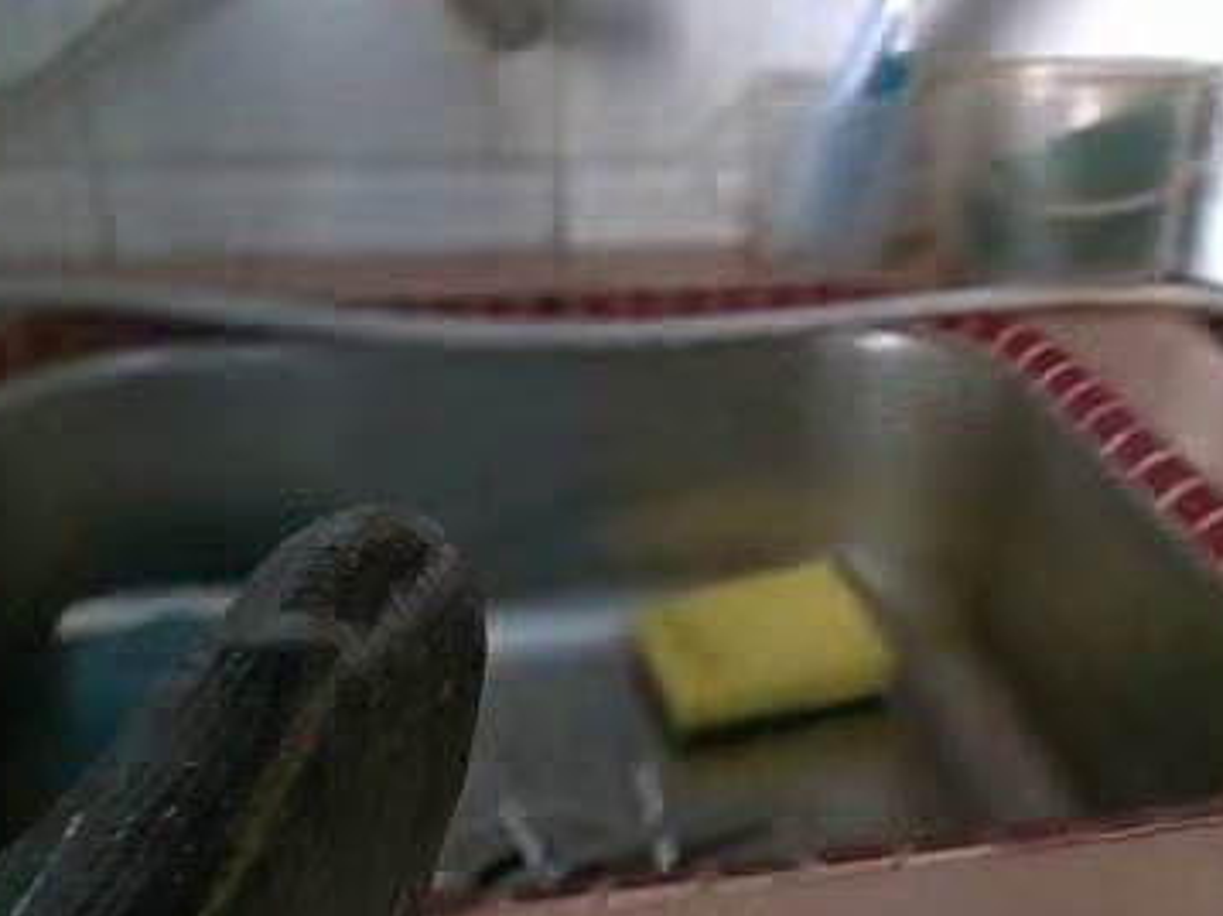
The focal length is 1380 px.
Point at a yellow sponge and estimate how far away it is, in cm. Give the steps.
Pixel: (766, 644)
Endpoints: (651, 675), (874, 623)
Size in pixels = √((874 − 651)² + (675 − 623)²) = 229 px
Actual size ≈ 9.7 cm
Distance = focal length × actual size / size in pixels = 1380 × 9.7 / 229 = 58.5 cm
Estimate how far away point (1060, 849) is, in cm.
27.6
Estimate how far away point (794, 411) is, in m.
0.580
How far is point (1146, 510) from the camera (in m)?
0.446
